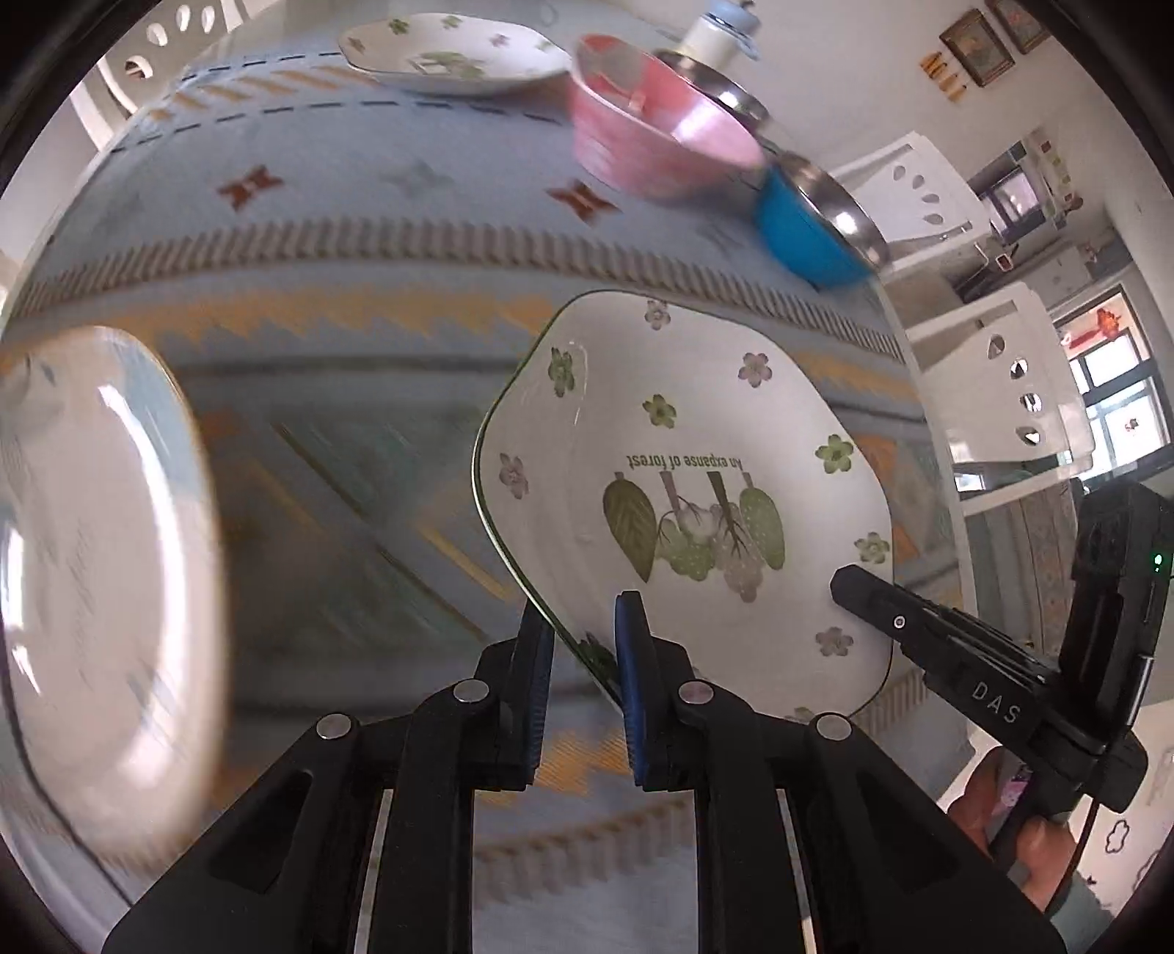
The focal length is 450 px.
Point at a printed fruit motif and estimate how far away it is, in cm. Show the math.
Pixel: (629, 511)
Edges: (615, 477), (651, 568)
Size in pixels = sqrt((651 - 615)^2 + (568 - 477)^2) = 98 px
Physical size ≈ 3.5 cm
Distance from the camera = focal length * physical size / size in pixels = 450 * 3.5 / 98 = 16.1 cm
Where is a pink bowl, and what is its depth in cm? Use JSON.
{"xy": [650, 137], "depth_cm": 18.7}
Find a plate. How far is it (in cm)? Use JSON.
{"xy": [658, 452], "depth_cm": 17.9}
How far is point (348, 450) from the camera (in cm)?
15.0
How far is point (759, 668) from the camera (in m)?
0.154
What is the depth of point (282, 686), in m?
0.119
